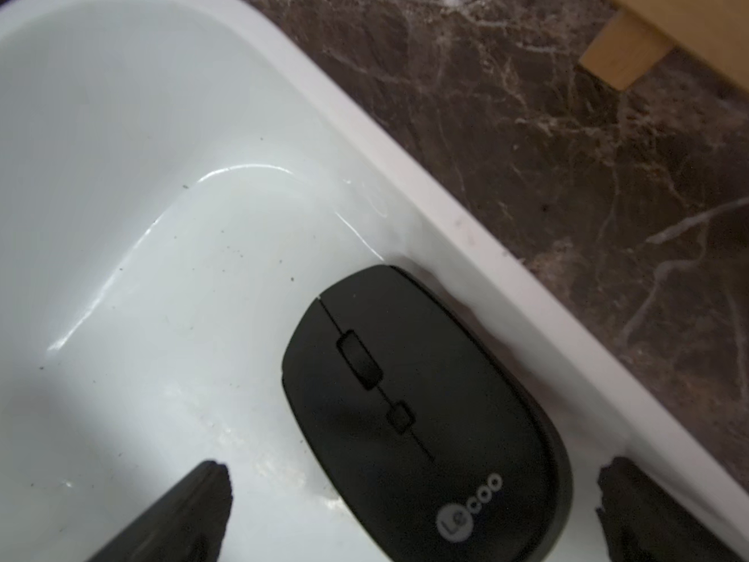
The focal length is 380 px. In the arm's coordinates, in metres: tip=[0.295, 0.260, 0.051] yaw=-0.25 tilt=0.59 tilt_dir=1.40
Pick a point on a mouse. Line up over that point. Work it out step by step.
Mouse: pixel (423, 431)
Going straight down, the gripper lands at: (412, 470)
Offset right in the picture ~ 0.003 m
Offset up in the picture ~ 0.009 m
Picture right, in the arm's axes = (cos(yaw), sin(yaw)) = (cos(-0.25), sin(-0.25)) = (0.969, -0.247)
Picture up, in the arm's axes = (-sin(yaw), cos(yaw)) = (0.247, 0.969)
Move = offset right * picture right + offset up * picture up = 0.003 * (0.969, -0.247) + 0.009 * (0.247, 0.969) = (0.005, 0.008) m
Goal = tip + move = (0.295, 0.260) + (0.005, 0.008) = (0.300, 0.268) m
Distance to move = sqrt(0.005**2 + 0.008**2) = 0.009 m
Lined up before moving (within 0.02 m)? 0.009 < 0.02, so yes
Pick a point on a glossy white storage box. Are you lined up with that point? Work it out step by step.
Glossy white storage box: pixel (45, 128)
Going straight down, the gripper lands at: (412, 470)
Offset right in the picture ~ -0.090 m
Offset up in the picture ~ 0.081 m
Picture right, in the arm's axes = (cos(yaw), sin(yaw)) = (cos(-0.25), sin(-0.25)) = (0.969, -0.247)
Picture up, in the arm's axes = (-sin(yaw), cos(yaw)) = (0.247, 0.969)
Move = offset right * picture right + offset up * picture up = -0.090 * (0.969, -0.247) + 0.081 * (0.247, 0.969) = (-0.067, 0.101) m
Goal = tip + move = (0.295, 0.260) + (-0.067, 0.101) = (0.228, 0.361) m
Distance to move = sqrt((-0.067)**2 + 0.101**2) = 0.121 m
Lined up (within 0.02 m)? 0.121 >= 0.02, so no
